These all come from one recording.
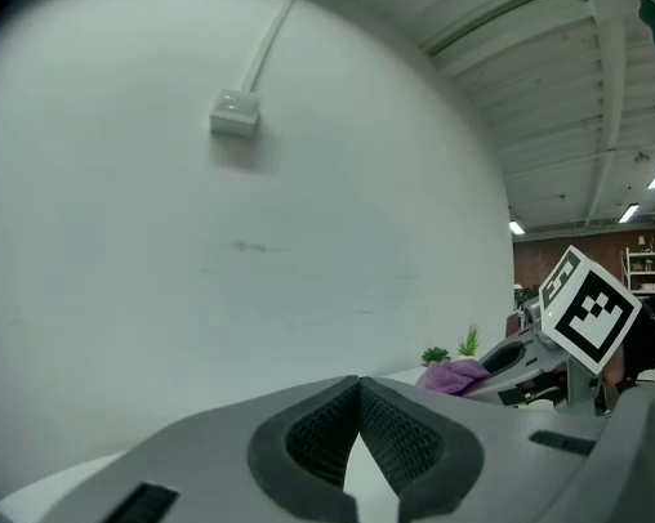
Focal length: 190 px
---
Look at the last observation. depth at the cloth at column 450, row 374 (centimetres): 15.6
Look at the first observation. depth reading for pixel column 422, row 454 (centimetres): 4.5
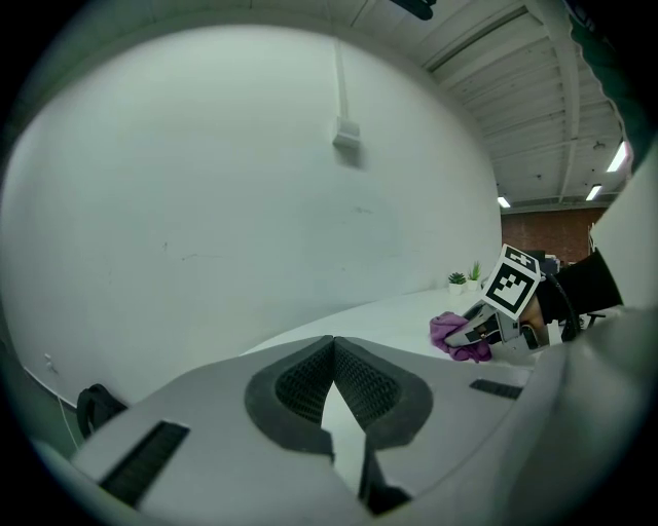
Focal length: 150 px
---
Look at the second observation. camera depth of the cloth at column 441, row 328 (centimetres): 23.8
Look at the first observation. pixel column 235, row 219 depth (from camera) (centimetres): 34.6
